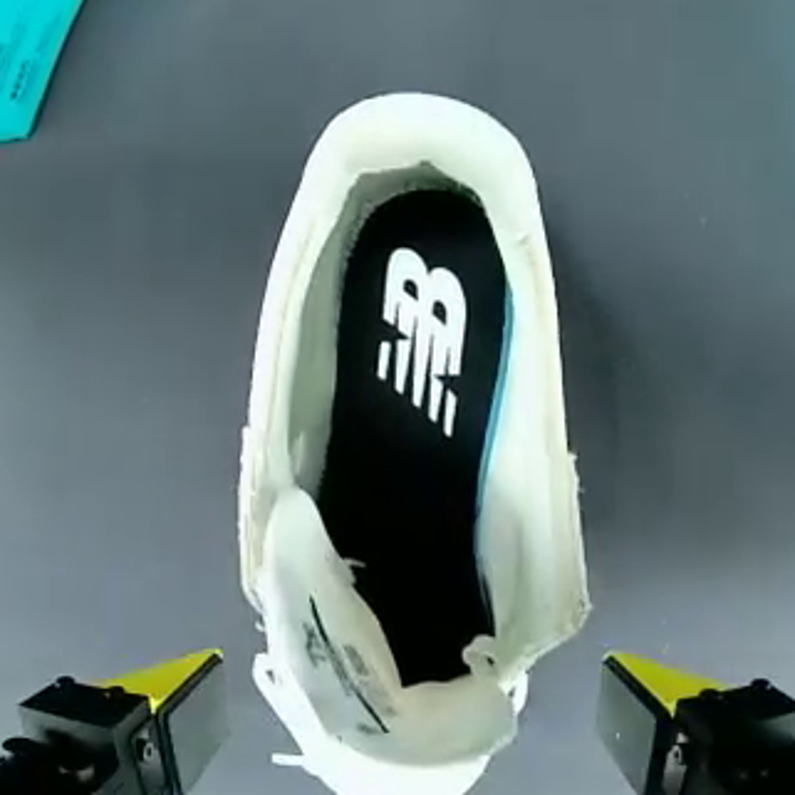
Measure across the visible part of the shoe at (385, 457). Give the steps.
Physical size ~ 8.1 cm
Endpoints: (241, 472), (566, 440)
Size in the image = sqrt((566 - 241)**2 + (472 - 440)**2) = 327 px
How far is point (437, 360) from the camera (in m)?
0.162
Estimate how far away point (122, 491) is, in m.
0.214
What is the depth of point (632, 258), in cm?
19.7
